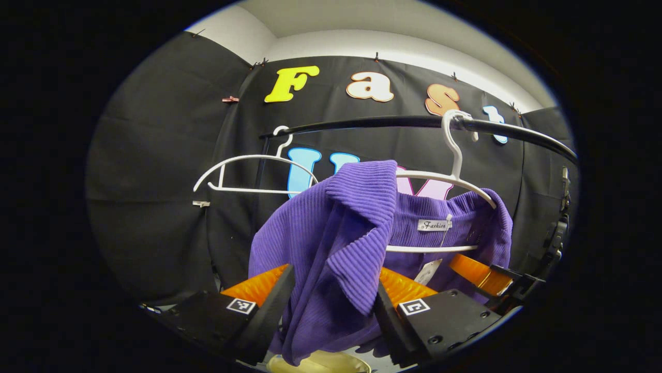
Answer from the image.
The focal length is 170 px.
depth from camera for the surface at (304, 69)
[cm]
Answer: 73.4 cm
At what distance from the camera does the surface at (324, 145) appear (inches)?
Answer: 28.2 in
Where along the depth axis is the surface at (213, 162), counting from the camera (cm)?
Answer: 83.3 cm
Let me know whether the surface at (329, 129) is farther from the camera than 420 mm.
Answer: no
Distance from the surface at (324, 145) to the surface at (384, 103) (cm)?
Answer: 37.4 cm
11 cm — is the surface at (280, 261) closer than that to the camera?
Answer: no
